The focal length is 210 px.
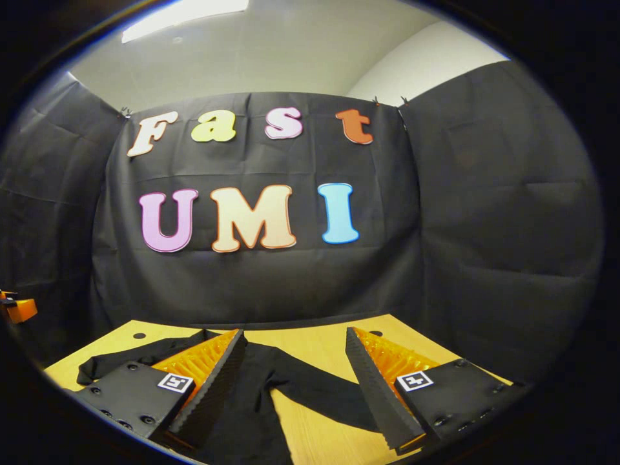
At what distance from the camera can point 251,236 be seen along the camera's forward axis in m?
0.822

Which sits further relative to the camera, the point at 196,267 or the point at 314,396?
the point at 196,267

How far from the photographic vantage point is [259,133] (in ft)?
2.991

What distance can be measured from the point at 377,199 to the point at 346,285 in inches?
18.28

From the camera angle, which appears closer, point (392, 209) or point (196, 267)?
point (196, 267)

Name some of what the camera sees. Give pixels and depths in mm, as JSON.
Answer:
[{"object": "table", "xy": [329, 349], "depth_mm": 525}, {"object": "garment", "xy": [251, 407], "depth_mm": 260}]

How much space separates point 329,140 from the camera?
970mm

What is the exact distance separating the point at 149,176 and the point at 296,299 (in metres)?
0.927

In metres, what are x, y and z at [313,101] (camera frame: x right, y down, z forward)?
(0.040, -0.852, 0.999)

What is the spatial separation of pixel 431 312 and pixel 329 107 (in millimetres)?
1360

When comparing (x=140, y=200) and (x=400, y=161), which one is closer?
(x=140, y=200)

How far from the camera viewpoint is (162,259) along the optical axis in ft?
2.371

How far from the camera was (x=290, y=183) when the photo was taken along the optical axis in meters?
0.898

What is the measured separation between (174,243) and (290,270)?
50.0cm

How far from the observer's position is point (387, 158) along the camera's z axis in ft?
3.300

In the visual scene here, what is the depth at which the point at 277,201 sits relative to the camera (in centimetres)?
86.8

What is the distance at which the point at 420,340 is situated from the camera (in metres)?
0.500

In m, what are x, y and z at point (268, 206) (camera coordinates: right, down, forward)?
(-0.168, -0.125, 0.856)
